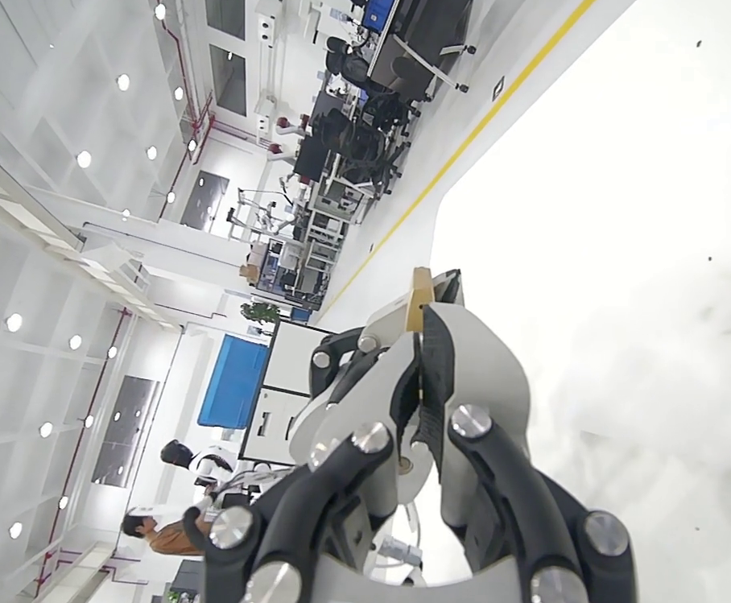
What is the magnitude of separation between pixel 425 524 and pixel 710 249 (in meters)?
0.469

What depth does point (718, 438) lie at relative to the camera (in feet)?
0.603

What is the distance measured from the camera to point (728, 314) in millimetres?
196

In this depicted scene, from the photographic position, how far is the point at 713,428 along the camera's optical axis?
0.615ft

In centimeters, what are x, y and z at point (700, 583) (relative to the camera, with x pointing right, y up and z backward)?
(18.2, -15.3, -17.3)

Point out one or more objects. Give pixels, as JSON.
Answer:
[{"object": "thin key", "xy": [420, 295]}]

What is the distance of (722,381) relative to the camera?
0.190 metres

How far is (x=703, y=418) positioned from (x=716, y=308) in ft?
0.213

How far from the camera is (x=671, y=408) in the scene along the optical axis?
217mm

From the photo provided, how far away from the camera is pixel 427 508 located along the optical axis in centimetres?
51.5

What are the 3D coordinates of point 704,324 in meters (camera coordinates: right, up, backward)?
(0.204, -0.012, -0.209)

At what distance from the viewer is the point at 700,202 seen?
0.764 ft

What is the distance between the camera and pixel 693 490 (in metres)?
0.190
